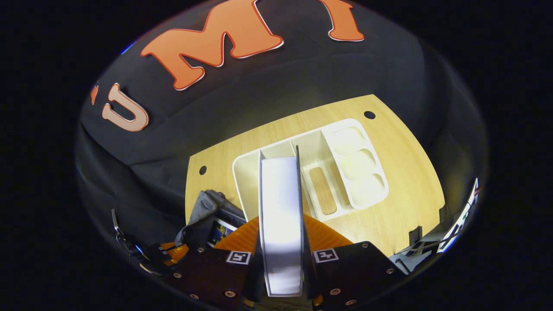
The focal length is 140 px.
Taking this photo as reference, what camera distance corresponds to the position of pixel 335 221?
350 millimetres

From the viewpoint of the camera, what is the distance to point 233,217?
422 millimetres

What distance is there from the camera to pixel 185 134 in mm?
542

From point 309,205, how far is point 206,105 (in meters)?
0.530

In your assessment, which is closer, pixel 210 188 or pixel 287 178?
pixel 287 178

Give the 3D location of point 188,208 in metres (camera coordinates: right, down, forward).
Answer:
(-0.463, 0.292, 0.576)

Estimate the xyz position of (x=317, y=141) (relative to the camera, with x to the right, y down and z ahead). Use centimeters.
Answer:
(10.4, -5.1, 35.1)

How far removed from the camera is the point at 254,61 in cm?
31.1

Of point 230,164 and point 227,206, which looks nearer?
point 227,206

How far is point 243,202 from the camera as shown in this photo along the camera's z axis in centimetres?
32.9

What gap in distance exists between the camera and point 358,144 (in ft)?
0.943

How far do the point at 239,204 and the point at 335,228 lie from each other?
0.353 m

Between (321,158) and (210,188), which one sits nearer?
(321,158)

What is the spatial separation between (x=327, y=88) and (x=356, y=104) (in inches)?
6.87

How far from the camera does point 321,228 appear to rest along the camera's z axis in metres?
0.107

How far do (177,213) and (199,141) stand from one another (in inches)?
26.99

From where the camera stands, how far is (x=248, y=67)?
0.327 metres

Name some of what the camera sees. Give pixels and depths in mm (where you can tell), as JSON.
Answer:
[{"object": "bag", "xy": [205, 212]}, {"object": "bookshelf", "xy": [341, 172], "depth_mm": 264}]
